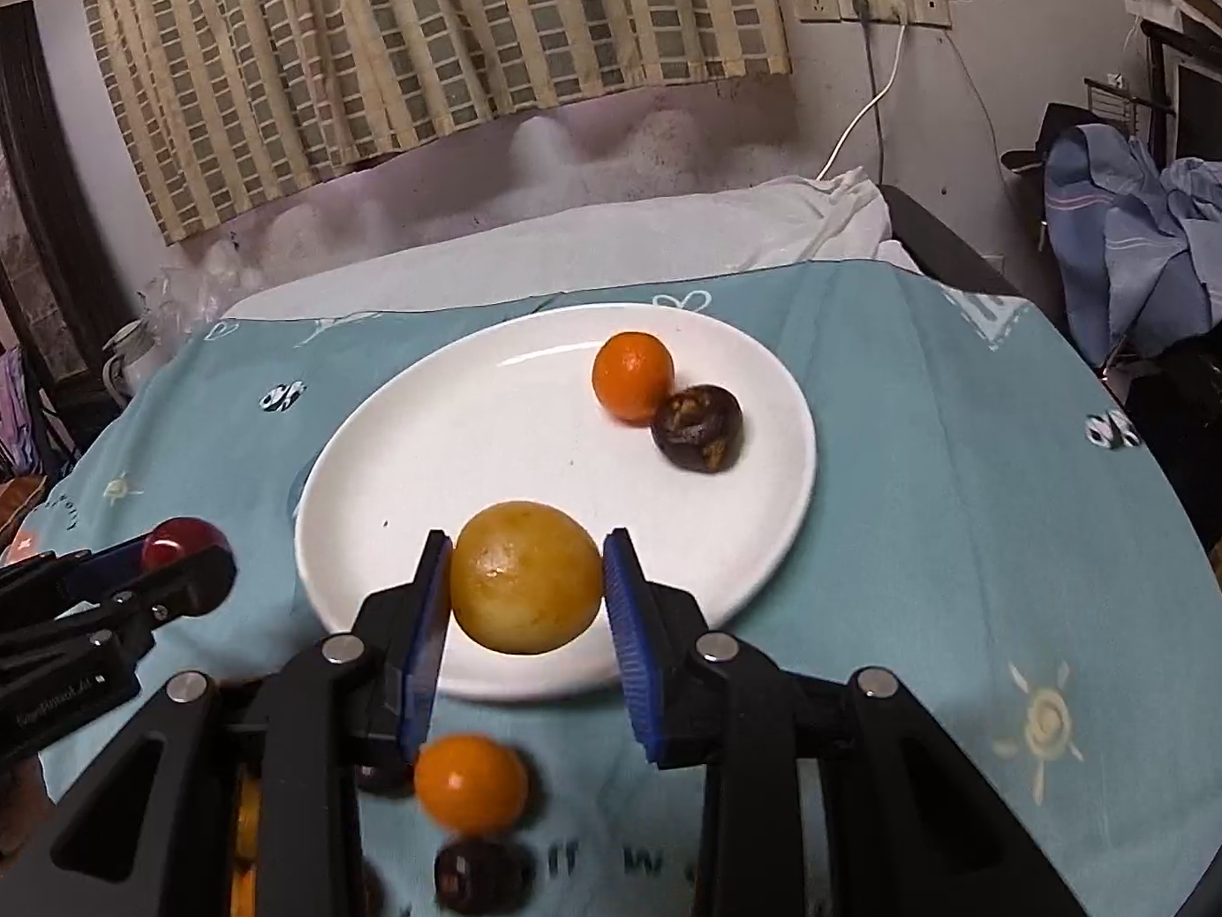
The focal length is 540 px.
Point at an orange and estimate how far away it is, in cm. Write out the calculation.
Pixel: (635, 375)
Edges: (607, 409), (658, 340)
Size in pixels = √((658 - 607)² + (409 - 340)²) = 86 px
Real size ≈ 4.5 cm
Distance = focal length · real size / size in pixels = 540 · 4.5 / 86 = 28.3 cm
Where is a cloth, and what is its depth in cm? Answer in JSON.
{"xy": [978, 550], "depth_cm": 14.9}
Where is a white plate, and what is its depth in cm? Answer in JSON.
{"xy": [497, 415], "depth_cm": 33.1}
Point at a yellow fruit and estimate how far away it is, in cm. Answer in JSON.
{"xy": [527, 571], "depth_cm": 10.9}
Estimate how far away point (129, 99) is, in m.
0.90
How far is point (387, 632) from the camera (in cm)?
8.1
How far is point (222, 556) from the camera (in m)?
0.16
